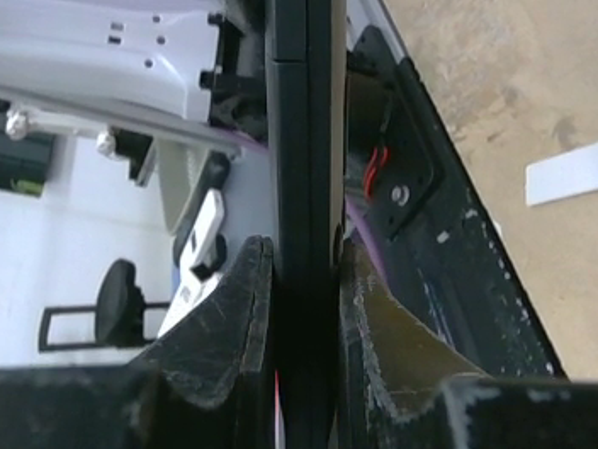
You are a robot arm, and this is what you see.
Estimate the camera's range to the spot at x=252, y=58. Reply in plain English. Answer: From where the picture was taken, the spot at x=252, y=58 is about 44.1 centimeters away.
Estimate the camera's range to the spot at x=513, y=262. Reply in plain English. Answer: From where the picture was taken, the spot at x=513, y=262 is about 37.3 centimeters away.
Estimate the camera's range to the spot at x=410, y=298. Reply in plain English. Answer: From where the picture was taken, the spot at x=410, y=298 is about 44.8 centimeters away.
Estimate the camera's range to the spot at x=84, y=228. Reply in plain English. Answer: From where the picture was taken, the spot at x=84, y=228 is about 274.8 centimeters away.
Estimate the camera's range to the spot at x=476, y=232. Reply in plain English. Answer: From where the picture was taken, the spot at x=476, y=232 is about 40.4 centimeters away.
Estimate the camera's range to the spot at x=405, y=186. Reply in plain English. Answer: From where the picture was taken, the spot at x=405, y=186 is about 47.1 centimeters away.
